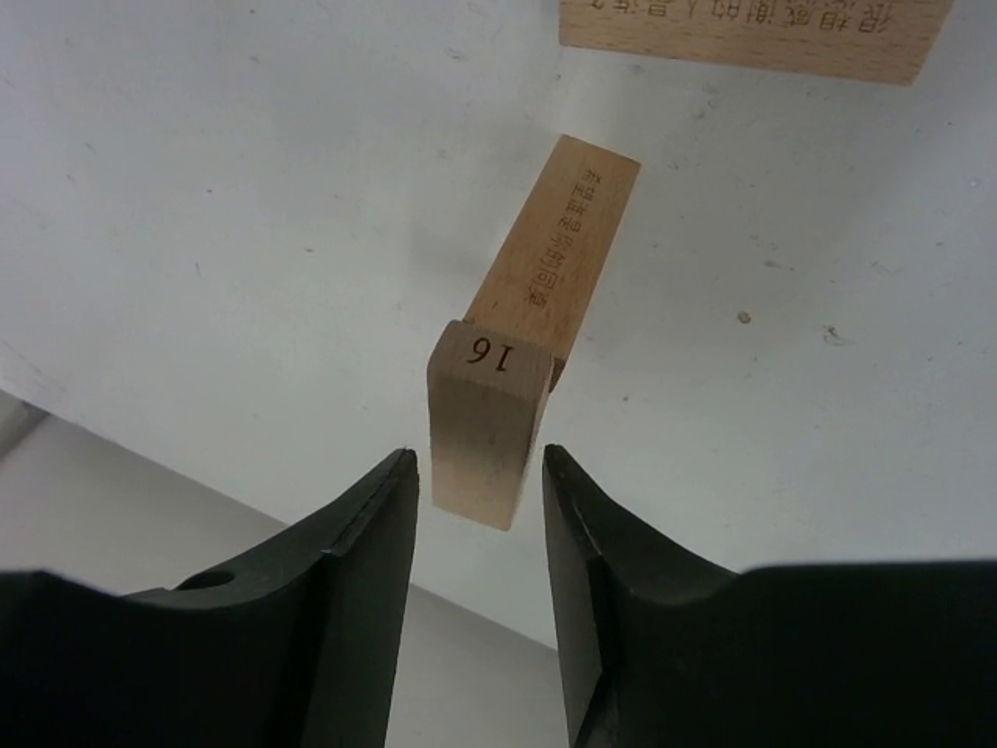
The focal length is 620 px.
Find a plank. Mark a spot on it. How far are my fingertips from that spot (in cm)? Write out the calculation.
Where the fingertips would meet: at (479, 458), depth: about 14.9 cm
Plank: at (880, 42), depth: about 11.9 cm
Ahead = object depth - fingertip depth = 11.9 - 14.9 = -3.0 cm
Right of the fingertips: about 7.9 cm
Down from the fingertips: about -8.5 cm
Straight-line distance = sqrt(ahead^2 + right^2 + down^2) = sqrt((-3.0)^2 + 7.9^2 + (-8.5)^2) = 12.0 cm
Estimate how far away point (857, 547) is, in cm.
28.8
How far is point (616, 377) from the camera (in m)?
0.25
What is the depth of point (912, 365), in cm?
19.3
